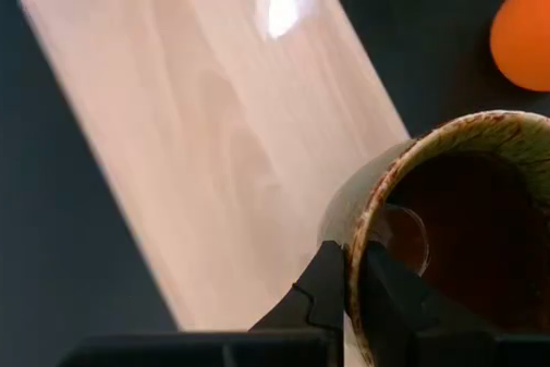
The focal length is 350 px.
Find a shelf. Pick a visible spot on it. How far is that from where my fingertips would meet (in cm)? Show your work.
Where the fingertips would meet: at (352, 261), depth ≈ 11.0 cm
Shelf: at (224, 163), depth ≈ 25.0 cm
Forward = object depth − fingertip depth = 25.0 − 11.0 = 14.0 cm
Right of the fingertips ≈ -7.7 cm
Down from the fingertips ≈ -4.4 cm
Straight-line distance = √(forward² + right² + down²) = √(14.0² + (-7.7)² + (-4.4)²) = 16.6 cm
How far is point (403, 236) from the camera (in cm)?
19.5
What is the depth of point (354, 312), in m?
0.090
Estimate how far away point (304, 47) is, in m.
0.263
